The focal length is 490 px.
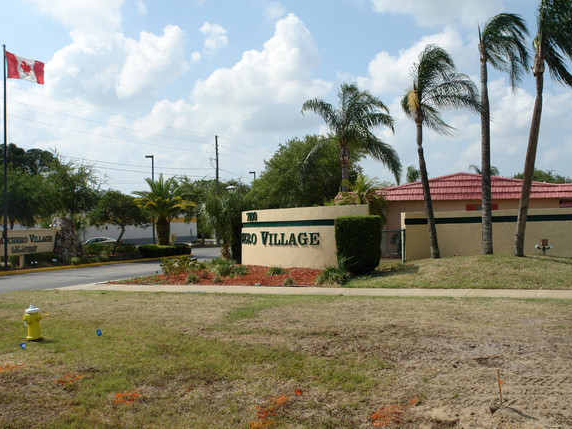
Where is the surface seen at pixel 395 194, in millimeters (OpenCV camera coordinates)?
(5390, -985, 24243)

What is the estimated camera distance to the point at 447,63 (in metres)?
17.8

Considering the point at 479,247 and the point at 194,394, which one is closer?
the point at 194,394

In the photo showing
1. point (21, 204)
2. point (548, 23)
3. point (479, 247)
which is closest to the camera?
point (548, 23)

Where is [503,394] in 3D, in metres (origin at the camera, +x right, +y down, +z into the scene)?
(2.23, 1.85, 5.05)

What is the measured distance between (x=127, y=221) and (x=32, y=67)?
1908 cm

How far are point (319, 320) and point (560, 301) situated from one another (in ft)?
17.8

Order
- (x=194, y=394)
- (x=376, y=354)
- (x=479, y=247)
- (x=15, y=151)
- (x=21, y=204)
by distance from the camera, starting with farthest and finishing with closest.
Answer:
(x=15, y=151)
(x=21, y=204)
(x=479, y=247)
(x=376, y=354)
(x=194, y=394)

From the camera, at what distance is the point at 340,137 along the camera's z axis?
77.7 ft

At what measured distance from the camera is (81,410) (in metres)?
5.03

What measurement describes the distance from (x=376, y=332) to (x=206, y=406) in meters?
3.46

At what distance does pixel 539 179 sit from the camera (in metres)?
71.1

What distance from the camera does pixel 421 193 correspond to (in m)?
23.8

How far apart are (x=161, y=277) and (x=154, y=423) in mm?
14239

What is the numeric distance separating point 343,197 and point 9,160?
5952cm

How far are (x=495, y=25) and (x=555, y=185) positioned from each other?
1050 centimetres

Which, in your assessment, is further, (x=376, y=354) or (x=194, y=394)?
(x=376, y=354)

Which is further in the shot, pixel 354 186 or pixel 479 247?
pixel 354 186

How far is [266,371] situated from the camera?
605 cm

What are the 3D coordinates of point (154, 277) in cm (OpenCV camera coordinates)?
(-495, 237, 1863)

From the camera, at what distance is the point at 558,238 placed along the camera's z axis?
17682 mm

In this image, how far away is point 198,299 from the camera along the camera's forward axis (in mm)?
12375

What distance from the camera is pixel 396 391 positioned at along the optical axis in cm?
530
